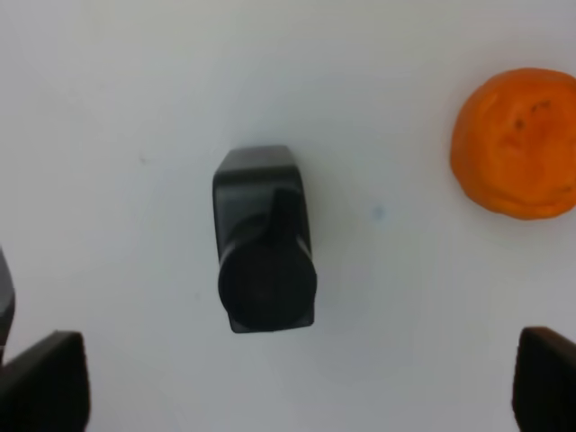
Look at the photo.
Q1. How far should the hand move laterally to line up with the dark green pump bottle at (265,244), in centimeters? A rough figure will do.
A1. The side-to-side move that centers the gripper on the dark green pump bottle at (265,244) is 1 cm left.

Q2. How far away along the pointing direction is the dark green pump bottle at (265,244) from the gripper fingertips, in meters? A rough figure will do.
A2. Ignoring sideways offset, the dark green pump bottle at (265,244) is ahead of the fingertips along the tool axis by 0.06 m.

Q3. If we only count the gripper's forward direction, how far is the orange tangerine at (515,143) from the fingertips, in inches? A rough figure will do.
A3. The approach-axis offset between the TCP and the orange tangerine at (515,143) is 6 in.

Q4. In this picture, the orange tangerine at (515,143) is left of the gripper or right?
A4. To grasp the orange tangerine at (515,143), the jaws have to slide right.

